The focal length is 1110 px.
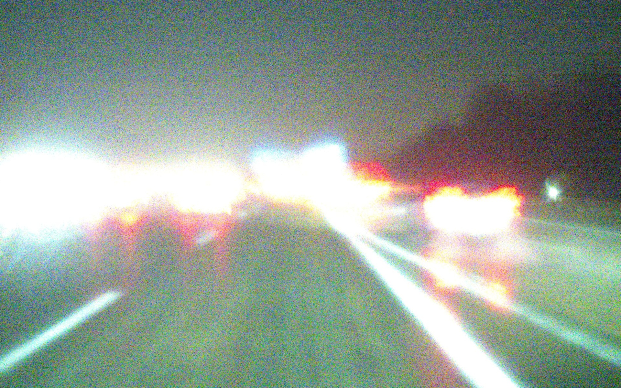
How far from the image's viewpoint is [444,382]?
26.4ft

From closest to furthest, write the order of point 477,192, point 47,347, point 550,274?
point 47,347 < point 550,274 < point 477,192

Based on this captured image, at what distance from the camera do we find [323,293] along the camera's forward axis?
14.0 m

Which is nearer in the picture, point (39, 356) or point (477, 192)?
point (39, 356)

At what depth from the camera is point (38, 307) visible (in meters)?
12.3

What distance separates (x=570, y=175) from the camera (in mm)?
55260

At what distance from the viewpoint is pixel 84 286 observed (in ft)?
48.7

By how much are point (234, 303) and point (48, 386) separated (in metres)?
4.88

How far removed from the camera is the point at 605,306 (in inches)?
511

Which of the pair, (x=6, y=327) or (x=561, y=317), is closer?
(x=6, y=327)

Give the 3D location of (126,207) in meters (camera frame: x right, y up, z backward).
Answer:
(-7.84, -0.75, -47.67)

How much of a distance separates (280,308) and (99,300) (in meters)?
2.24

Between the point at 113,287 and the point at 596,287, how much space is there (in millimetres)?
6471

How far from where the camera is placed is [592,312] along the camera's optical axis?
12.3m

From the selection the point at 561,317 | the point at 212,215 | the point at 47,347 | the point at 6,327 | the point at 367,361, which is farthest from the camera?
the point at 212,215

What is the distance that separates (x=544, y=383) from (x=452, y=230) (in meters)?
15.8

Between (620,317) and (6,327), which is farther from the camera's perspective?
(620,317)

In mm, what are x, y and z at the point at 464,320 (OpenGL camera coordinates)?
(1542, -1283, -10969)

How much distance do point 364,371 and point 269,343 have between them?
1515 millimetres

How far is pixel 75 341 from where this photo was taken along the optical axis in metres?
9.90

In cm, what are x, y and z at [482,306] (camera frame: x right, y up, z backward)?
(198, -132, -1263)

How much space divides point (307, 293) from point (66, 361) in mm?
5407

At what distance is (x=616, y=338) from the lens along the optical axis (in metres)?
10.3
